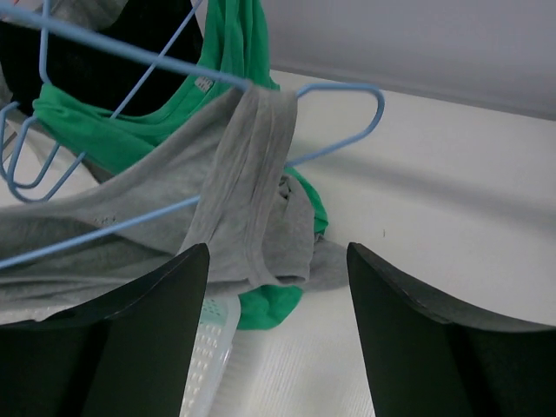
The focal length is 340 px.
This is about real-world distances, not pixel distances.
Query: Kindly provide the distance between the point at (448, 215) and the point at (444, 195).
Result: 1.3 inches
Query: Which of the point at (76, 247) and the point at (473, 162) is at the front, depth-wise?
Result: the point at (76, 247)
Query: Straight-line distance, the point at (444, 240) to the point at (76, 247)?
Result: 18.2 inches
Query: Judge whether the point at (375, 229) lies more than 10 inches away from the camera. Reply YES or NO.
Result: YES
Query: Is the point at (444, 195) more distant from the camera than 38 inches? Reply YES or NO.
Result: NO
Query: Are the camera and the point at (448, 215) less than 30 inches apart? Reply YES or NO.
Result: YES
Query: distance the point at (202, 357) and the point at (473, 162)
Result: 20.0 inches
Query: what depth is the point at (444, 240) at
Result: 19.3 inches
